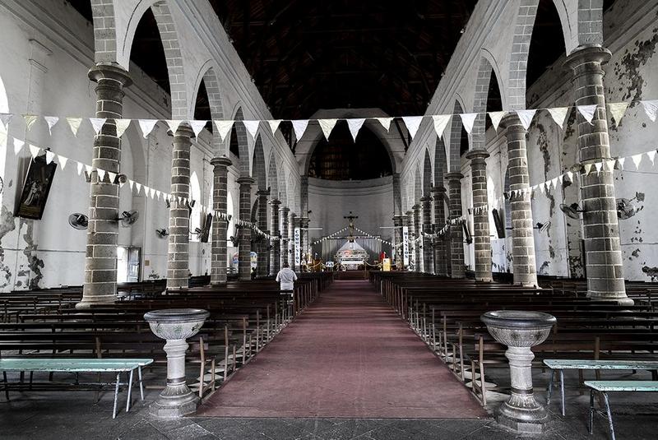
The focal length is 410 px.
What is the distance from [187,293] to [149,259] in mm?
9470

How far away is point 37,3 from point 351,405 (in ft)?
46.4

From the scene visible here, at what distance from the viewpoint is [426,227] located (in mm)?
23578

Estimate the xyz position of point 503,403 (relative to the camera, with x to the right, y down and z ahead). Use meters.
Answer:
(1.71, 1.79, 3.98)

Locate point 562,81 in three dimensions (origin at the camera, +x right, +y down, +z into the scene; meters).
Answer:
(9.40, -5.60, 16.41)

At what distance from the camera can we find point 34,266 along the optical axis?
11930 mm

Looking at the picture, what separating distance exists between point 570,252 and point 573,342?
13324mm

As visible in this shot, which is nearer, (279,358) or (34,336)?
(34,336)

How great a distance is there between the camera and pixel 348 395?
15.2 ft

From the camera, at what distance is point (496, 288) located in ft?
35.6

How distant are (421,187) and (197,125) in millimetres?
20032

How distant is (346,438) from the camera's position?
3.53 metres

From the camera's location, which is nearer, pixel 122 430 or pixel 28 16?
pixel 122 430

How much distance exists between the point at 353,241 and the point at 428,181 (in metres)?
13.5

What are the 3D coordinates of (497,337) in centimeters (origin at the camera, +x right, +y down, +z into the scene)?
(165, 116, 400)

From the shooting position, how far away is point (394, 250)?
36812 mm

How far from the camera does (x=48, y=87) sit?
12.6m

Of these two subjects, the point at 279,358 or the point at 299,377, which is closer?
the point at 299,377

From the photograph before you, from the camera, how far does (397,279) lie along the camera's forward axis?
15.3m

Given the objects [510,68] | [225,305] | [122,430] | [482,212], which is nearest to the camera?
[122,430]

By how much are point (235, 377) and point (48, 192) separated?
10.4m

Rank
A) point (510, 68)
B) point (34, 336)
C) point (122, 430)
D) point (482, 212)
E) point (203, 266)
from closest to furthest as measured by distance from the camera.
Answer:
point (122, 430), point (34, 336), point (510, 68), point (482, 212), point (203, 266)

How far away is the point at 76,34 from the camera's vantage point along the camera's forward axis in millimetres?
13703
